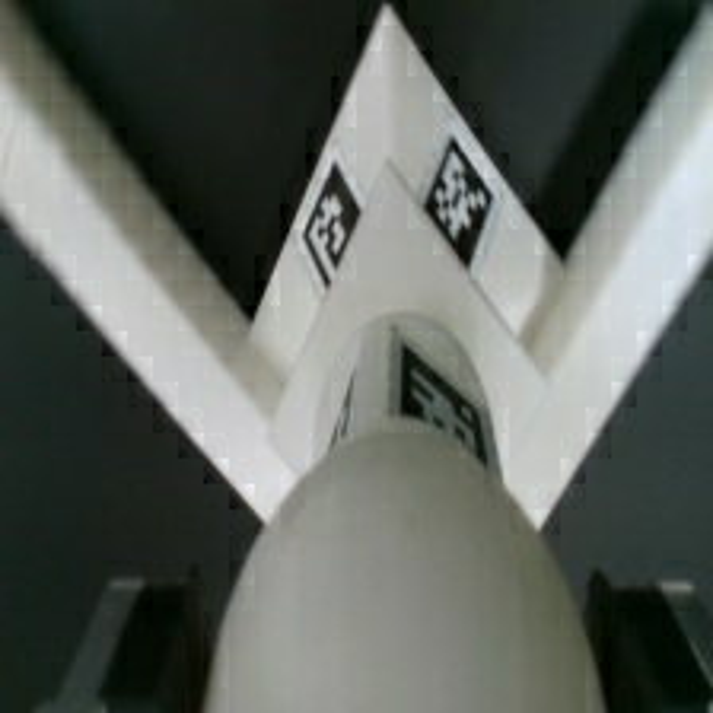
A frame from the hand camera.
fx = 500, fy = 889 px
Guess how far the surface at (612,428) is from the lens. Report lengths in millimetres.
202
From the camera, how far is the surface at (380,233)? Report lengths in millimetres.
129
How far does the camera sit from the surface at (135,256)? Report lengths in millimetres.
168
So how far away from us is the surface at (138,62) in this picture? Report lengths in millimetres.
186
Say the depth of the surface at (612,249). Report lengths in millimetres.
164
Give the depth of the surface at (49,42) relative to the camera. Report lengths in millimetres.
186
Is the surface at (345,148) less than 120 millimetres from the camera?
No.
